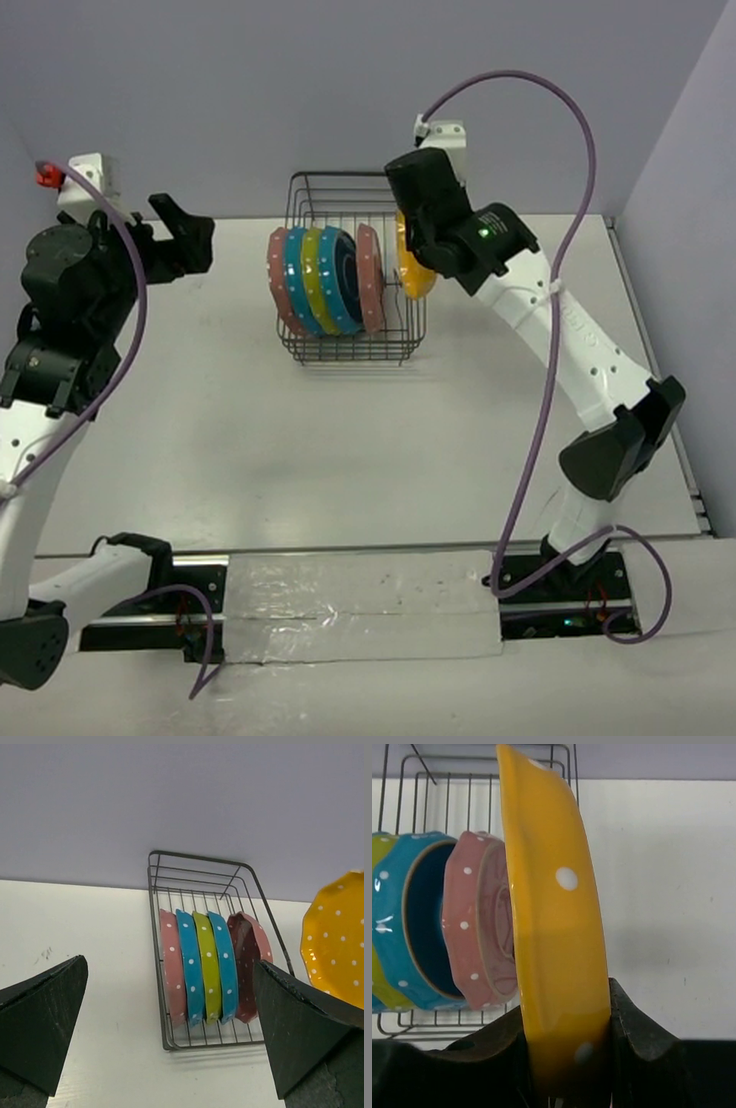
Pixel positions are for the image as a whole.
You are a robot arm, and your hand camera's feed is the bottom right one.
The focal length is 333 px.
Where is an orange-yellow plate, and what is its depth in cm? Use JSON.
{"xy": [553, 930], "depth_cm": 8.0}
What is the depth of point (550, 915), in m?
0.080
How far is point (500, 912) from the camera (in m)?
0.320
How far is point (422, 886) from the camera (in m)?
0.304
